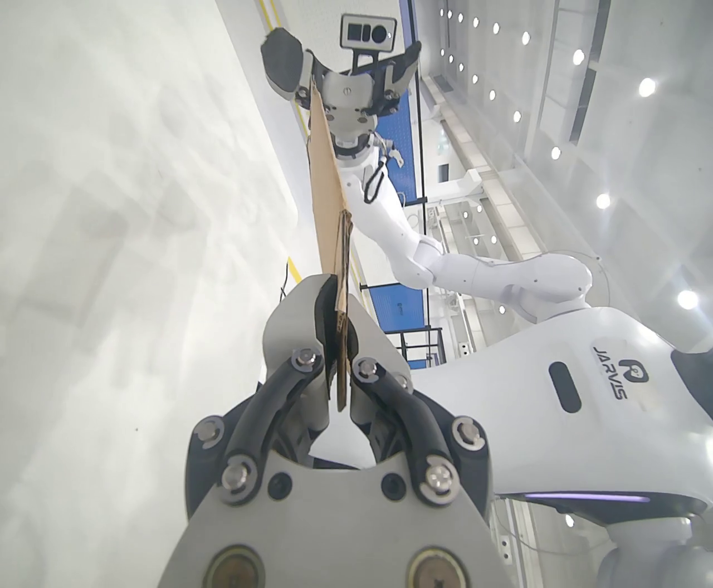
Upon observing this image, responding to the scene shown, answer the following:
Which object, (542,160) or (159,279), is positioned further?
(542,160)

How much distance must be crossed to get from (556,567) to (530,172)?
630.8cm

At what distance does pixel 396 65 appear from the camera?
0.246m

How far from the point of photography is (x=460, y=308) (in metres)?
5.323

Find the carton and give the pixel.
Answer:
[326,184]

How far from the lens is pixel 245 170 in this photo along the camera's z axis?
0.467 meters

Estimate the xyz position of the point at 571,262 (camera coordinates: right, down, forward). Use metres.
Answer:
(0.441, -0.070, 0.489)

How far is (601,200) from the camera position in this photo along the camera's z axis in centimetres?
350.2

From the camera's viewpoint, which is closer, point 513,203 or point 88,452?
point 88,452

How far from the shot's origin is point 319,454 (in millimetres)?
500

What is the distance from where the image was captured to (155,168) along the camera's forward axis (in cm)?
27.9

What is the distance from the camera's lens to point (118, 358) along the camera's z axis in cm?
22.4

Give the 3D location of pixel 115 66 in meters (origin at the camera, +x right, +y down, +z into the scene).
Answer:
(-0.220, -0.226, 0.232)

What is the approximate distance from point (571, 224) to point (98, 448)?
18.478ft

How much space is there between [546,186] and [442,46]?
3750 millimetres

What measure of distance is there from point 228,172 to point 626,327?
63.7cm

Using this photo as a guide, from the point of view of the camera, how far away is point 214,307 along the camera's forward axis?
0.357 m

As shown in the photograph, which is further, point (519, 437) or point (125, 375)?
point (519, 437)
